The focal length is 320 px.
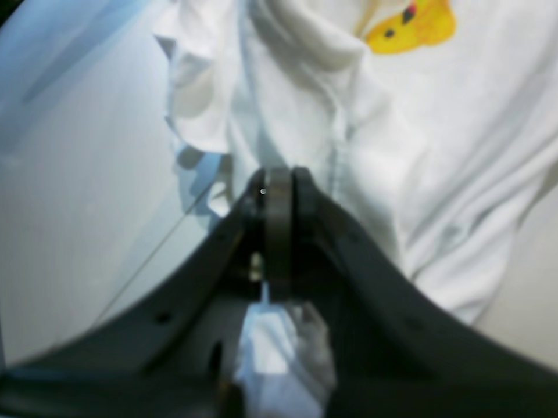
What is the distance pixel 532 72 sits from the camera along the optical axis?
13.9 cm

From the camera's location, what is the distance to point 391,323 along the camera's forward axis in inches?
2.24

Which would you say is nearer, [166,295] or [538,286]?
[166,295]

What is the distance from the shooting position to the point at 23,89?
1.693 feet

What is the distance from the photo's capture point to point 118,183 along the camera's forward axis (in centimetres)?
25.9

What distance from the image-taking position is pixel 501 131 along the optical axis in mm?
136

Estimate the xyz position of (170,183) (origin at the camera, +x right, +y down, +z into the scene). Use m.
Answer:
(-0.077, -0.018, 0.228)

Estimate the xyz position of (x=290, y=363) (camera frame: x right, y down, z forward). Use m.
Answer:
(0.005, 0.065, 0.133)

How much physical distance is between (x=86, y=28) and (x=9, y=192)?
298 mm

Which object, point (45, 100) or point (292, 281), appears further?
point (45, 100)

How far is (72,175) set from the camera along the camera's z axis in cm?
30.4

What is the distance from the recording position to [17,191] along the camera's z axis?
349 millimetres

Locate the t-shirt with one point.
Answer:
(437, 144)

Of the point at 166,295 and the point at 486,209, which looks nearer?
the point at 166,295

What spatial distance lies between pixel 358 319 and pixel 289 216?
0.126 feet

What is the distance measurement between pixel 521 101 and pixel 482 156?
0.102ft

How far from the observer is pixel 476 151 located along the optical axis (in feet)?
0.446

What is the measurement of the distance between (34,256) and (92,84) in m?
0.217
